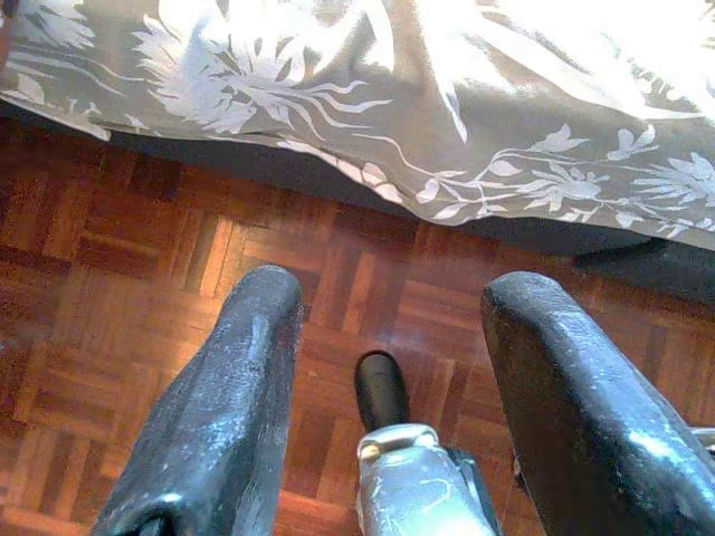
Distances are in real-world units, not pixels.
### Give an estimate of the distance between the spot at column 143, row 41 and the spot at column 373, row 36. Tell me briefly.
Around 16.6 centimetres, point to point.

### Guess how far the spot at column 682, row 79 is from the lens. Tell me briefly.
Roughly 28.3 centimetres from the viewpoint.

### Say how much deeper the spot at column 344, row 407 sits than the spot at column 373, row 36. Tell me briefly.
by 41.4 centimetres

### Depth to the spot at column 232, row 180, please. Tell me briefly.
It's about 72.0 centimetres away.

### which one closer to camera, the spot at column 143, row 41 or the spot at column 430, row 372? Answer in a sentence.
It looks like the spot at column 143, row 41 is nearer.

